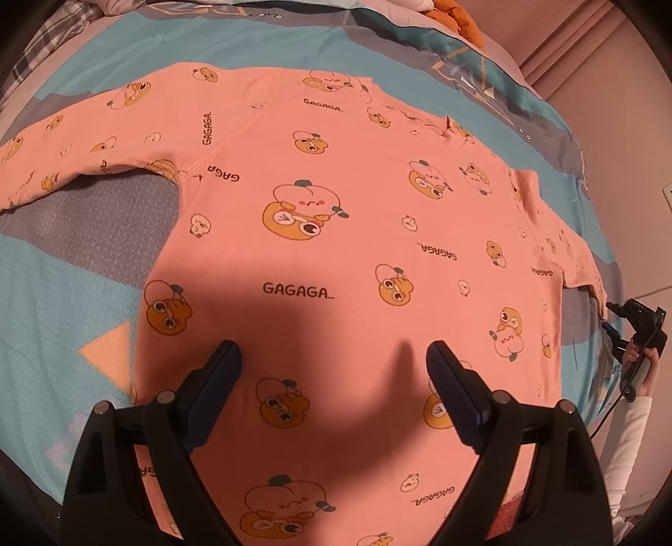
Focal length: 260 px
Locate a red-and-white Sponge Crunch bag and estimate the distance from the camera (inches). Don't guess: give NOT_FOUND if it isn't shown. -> NOT_FOUND
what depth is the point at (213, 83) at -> 6.0 in
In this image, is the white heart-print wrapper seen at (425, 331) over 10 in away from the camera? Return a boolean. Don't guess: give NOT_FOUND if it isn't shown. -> NOT_FOUND
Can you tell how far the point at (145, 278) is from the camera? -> 4.0 in
